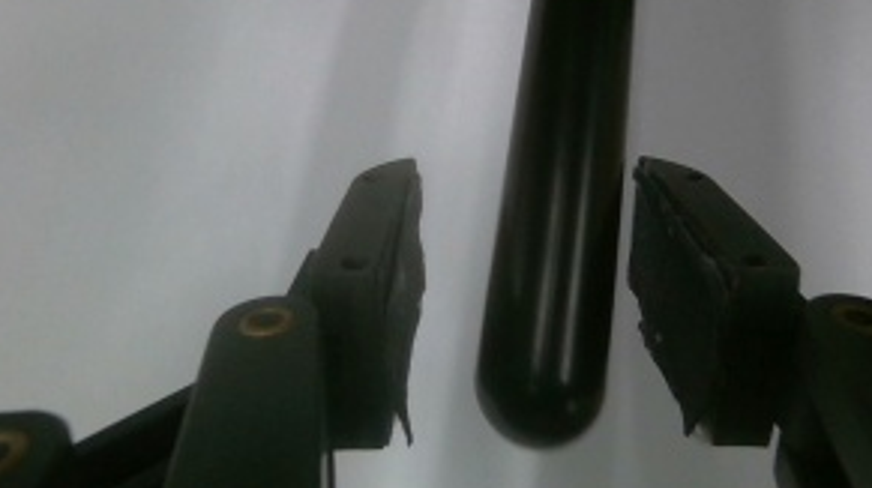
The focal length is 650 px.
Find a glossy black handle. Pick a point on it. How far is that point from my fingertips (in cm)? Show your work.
Where the fingertips would meet: pixel (521, 212), depth ≈ 11.4 cm
Glossy black handle: pixel (549, 297), depth ≈ 8.4 cm
Forward = object depth - fingertip depth = 8.4 - 11.4 = -3.0 cm
Right of the fingertips ≈ 0.1 cm
Down from the fingertips ≈ 0.9 cm
Total distance = sqrt(forward^2 + right^2 + down^2) = sqrt((-3.0)^2 + 0.1^2 + 0.9^2) = 3.1 cm
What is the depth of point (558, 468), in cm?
15.1
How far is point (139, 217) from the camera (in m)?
0.164
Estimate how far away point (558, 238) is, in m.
0.087
